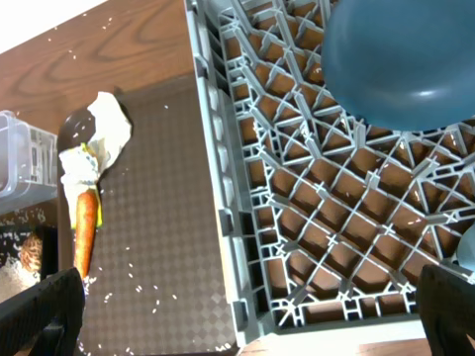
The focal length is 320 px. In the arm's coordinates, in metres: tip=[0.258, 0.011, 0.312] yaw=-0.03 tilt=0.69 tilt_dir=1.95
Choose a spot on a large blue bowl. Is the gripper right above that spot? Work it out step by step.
Large blue bowl: at (425, 57)
Going straight down, the gripper lands at: (334, 253)
Offset right in the image ≈ 0.096 m
Offset up in the image ≈ 0.181 m
Image right, in the arm's axes = (cos(yaw), sin(yaw)) = (cos(-0.03), sin(-0.03)) = (1.000, -0.030)
Image up, in the arm's axes = (-sin(yaw), cos(yaw)) = (0.030, 1.000)
Move = offset right × image right + offset up × image up = 0.096 × (1.000, -0.030) + 0.181 × (0.030, 1.000) = (0.101, 0.178) m
Goal = tip + move = (0.258, 0.011) + (0.101, 0.178) = (0.359, 0.189) m
Distance to move = √(0.101² + 0.178²) = 0.205 m
Lined up (within 0.02 m)? 0.205 ≥ 0.02, so no
